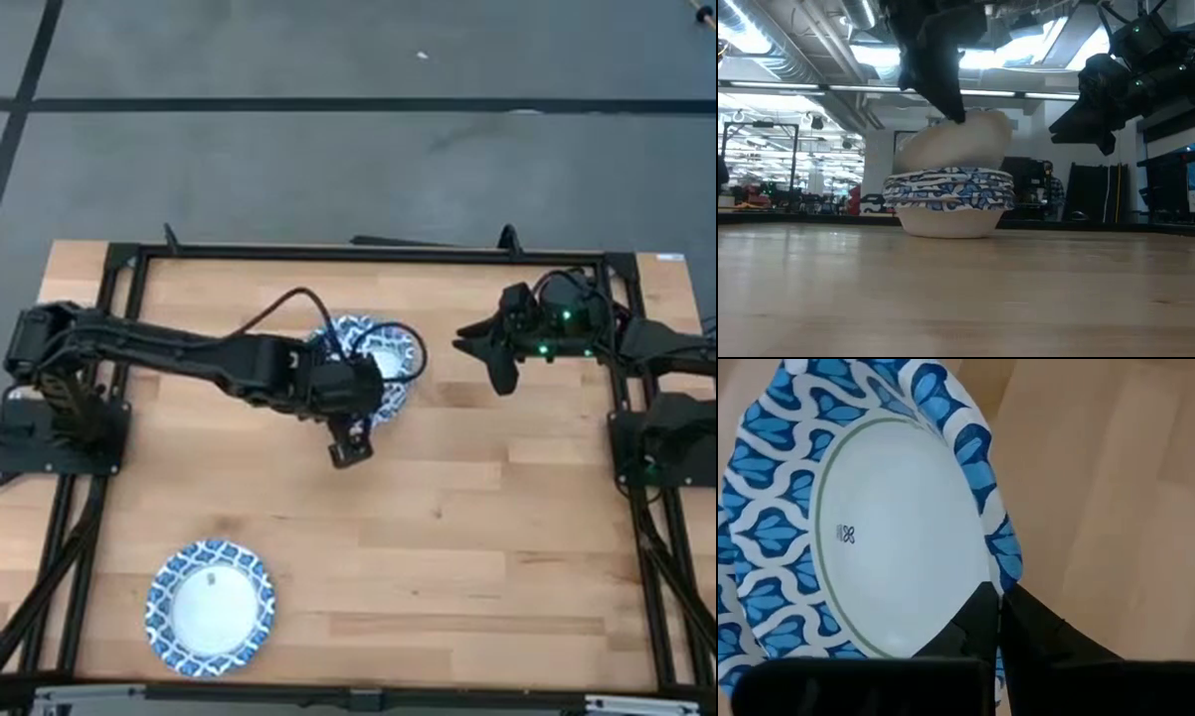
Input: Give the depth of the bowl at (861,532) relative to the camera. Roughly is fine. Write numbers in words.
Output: seventeen centimetres
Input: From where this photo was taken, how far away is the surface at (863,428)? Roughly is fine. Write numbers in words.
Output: seventeen centimetres
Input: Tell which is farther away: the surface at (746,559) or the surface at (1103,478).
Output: the surface at (1103,478)
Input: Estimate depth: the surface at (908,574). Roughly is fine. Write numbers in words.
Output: sixteen centimetres
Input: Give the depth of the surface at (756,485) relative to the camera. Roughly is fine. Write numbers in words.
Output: eighteen centimetres
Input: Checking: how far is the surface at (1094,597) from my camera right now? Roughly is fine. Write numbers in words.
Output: twenty-three centimetres
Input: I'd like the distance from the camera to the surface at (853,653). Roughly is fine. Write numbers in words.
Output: seventeen centimetres
